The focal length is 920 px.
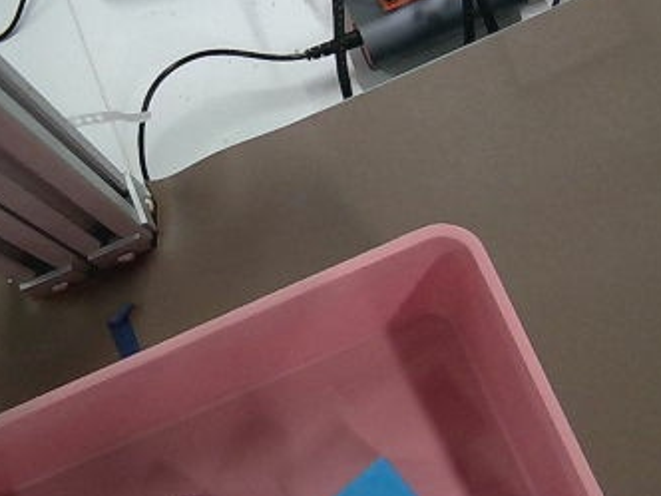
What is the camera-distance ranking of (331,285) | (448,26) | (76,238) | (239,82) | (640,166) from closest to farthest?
(331,285), (76,238), (640,166), (448,26), (239,82)

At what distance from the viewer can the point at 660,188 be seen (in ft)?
1.331

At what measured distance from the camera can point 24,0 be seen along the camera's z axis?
0.585m

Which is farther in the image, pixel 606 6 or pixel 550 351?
pixel 606 6

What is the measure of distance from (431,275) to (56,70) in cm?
33.3

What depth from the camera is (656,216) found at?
40.3cm

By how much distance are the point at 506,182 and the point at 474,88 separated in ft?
0.153

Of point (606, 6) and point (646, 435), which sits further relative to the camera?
point (606, 6)

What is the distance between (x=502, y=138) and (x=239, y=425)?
172mm

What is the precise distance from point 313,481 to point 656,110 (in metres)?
0.218

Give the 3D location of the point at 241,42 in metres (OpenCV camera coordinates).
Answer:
(-0.055, -0.126, 0.562)

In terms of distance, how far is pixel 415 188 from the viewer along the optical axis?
0.417 m

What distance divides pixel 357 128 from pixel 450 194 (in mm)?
53

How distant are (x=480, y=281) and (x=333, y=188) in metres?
0.127

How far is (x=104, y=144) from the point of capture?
55.7 centimetres

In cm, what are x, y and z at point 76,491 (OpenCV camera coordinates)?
(-11.2, 10.7, 40.0)

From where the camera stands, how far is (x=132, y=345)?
412 millimetres

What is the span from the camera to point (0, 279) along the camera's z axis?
425mm

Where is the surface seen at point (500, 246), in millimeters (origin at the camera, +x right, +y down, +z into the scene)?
(73, -1, 407)

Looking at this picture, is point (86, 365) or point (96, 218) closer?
point (96, 218)

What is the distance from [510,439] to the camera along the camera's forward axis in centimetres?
38.4

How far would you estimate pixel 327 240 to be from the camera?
416 millimetres

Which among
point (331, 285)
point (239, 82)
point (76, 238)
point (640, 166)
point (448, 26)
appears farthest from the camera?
point (239, 82)
